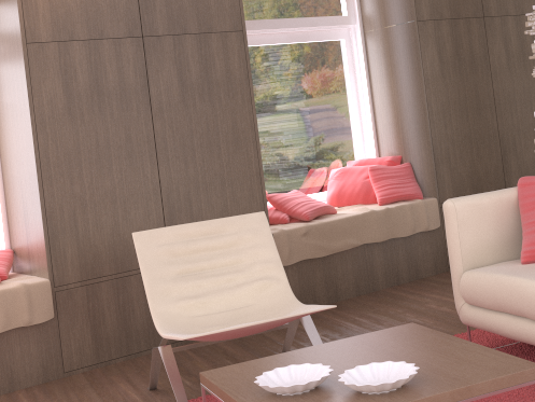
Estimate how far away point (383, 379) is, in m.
2.87
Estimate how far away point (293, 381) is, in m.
2.97
